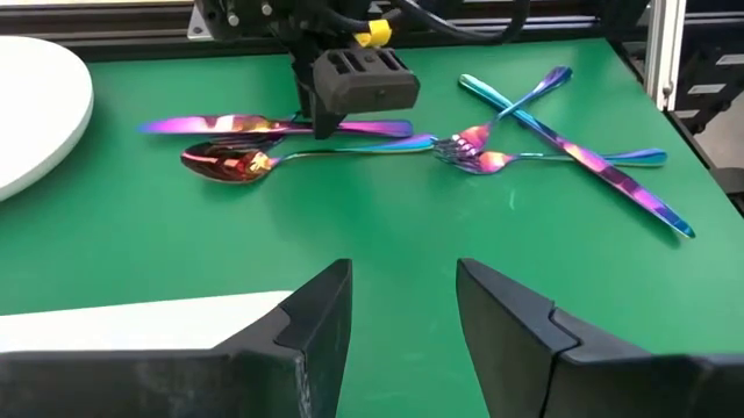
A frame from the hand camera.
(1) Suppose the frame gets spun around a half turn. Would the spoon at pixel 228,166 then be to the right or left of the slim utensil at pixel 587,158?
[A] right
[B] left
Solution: [A] right
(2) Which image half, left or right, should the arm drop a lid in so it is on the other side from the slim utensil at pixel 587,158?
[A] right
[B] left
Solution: [B] left
